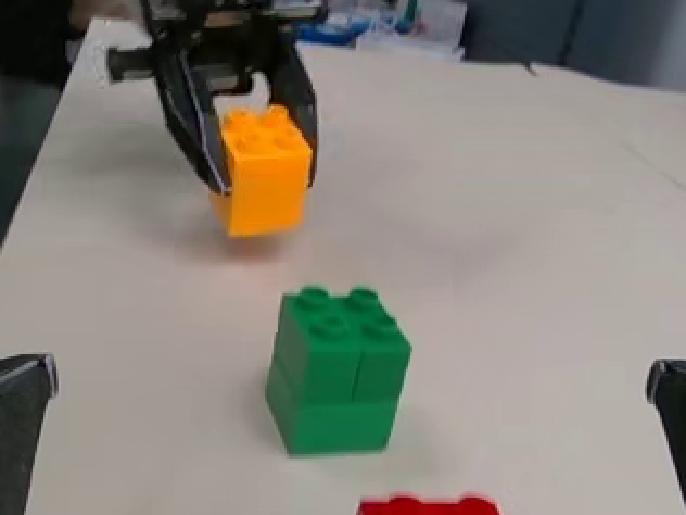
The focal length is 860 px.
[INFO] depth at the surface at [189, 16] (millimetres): 339
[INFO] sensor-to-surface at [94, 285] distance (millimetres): 305
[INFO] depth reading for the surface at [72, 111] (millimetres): 471
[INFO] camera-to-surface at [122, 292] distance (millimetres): 304
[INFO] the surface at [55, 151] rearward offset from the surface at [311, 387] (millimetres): 185
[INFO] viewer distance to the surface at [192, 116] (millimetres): 340
